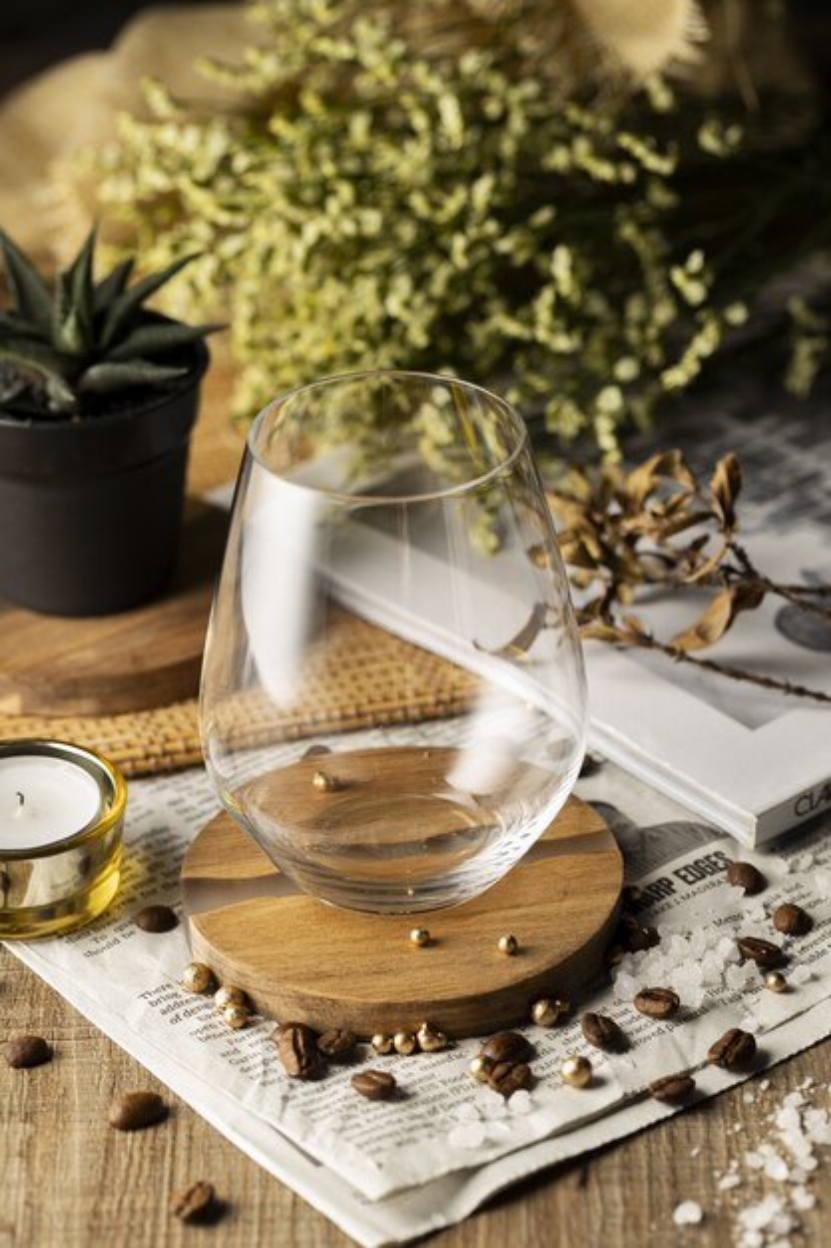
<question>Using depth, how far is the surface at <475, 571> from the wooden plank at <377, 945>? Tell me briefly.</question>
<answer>Looks like 90mm.</answer>
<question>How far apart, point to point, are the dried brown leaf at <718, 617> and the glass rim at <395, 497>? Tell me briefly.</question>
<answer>Straight line: 162mm.</answer>
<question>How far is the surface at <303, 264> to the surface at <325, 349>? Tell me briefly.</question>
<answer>roughly 31mm</answer>
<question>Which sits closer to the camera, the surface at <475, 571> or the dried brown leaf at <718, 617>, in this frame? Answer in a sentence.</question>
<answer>The surface at <475, 571> sits closer.</answer>
